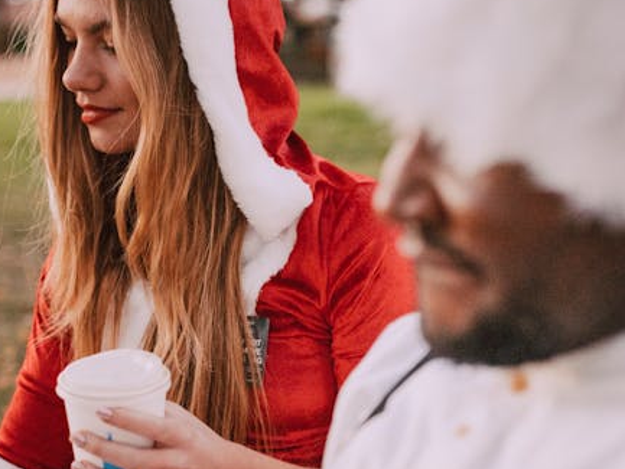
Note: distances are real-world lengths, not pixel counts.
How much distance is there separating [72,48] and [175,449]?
1173mm

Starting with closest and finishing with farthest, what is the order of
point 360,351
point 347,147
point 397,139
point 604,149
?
point 604,149
point 397,139
point 360,351
point 347,147

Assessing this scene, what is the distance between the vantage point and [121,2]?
2.46 m

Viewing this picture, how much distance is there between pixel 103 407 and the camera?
1860 mm

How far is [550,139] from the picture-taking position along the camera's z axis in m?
1.12

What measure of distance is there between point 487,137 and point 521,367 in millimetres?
279

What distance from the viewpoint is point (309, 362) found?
7.86 feet

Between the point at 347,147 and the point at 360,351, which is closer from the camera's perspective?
the point at 360,351

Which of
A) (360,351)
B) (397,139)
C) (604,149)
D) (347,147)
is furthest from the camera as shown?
(347,147)

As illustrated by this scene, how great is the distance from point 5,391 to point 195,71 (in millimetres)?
4305

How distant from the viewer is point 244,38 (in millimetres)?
2571

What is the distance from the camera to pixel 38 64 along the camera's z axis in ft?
8.86

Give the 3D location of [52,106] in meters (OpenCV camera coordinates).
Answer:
(-0.63, -0.31, 2.66)

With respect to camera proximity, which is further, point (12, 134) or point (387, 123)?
point (12, 134)

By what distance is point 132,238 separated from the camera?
2.44m

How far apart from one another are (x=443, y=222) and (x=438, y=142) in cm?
9

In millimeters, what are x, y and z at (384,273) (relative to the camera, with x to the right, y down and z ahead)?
(157, 86, 2391)

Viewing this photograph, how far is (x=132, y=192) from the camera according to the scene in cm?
252

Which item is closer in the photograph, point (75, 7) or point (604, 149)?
point (604, 149)

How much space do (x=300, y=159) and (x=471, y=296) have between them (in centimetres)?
145

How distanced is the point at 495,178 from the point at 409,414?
45cm

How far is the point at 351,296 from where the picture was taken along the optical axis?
2.38 metres

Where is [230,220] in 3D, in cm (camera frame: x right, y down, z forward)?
(-18, -3, 245)
